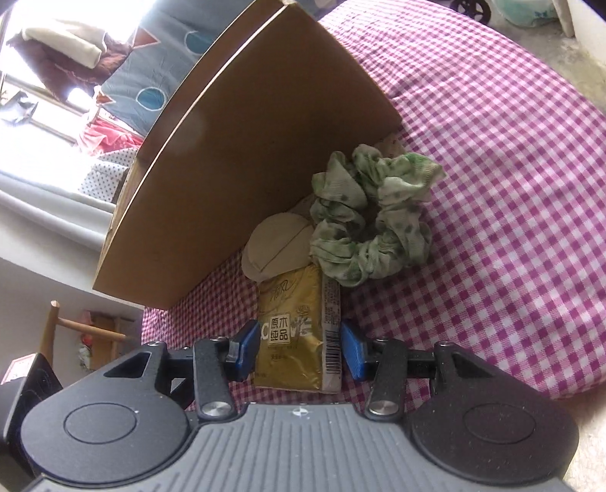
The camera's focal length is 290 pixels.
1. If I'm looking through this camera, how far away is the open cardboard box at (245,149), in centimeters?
17.7 centimeters
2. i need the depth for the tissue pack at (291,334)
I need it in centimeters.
14.4 centimeters
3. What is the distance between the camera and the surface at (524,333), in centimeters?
9.1 centimeters
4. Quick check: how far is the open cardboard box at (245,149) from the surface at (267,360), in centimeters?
13.0 centimeters
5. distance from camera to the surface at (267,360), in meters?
0.146 meters
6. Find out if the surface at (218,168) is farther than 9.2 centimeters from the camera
yep
